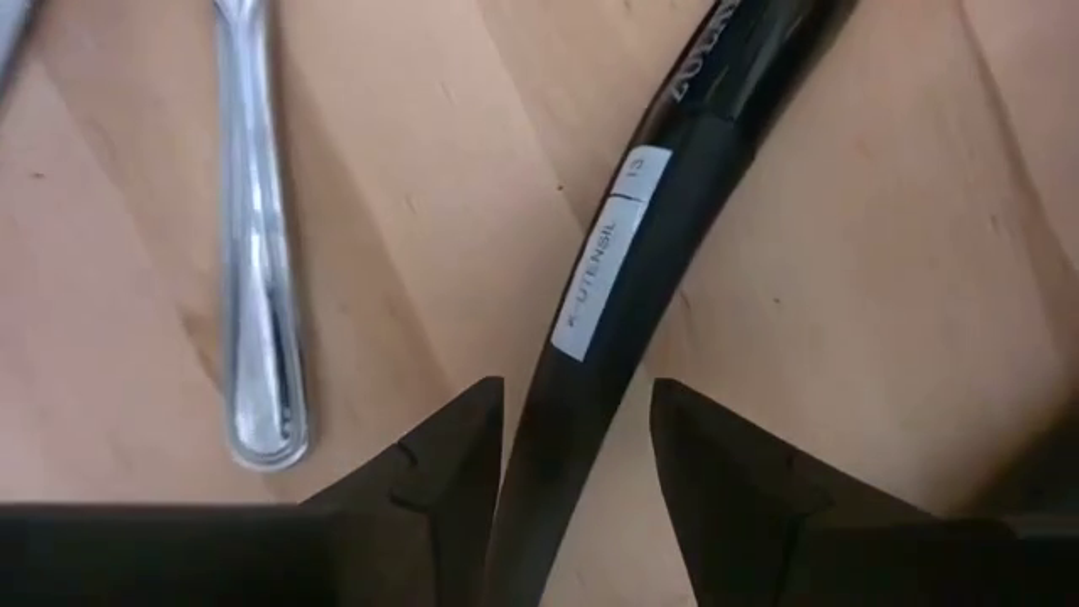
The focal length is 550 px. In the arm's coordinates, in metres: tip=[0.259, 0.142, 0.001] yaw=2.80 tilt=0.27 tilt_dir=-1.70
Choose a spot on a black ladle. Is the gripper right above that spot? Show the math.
Black ladle: pixel (628, 279)
Where the gripper would land: (587, 399)
Gap right in the picture ≈ 0.006 m
Gap up in the picture ≈ 0.024 m
Picture right, in the arm's axes = (cos(yaw), sin(yaw)) = (cos(2.80), sin(2.80)) = (-0.942, 0.335)
Picture up, in the arm's axes = (-sin(yaw), cos(yaw)) = (-0.335, -0.942)
Move = gap right × picture right + gap up × picture up = 0.006 × (-0.942, 0.335) + 0.024 × (-0.335, -0.942) = (-0.014, -0.021) m
Goal = tip + move = (0.259, 0.142) + (-0.014, -0.021) = (0.245, 0.121) m
Distance to move = √((-0.014)² + (-0.021)²) = 0.025 m
Lined up (within 0.02 m)? 0.025 ≥ 0.02, so no
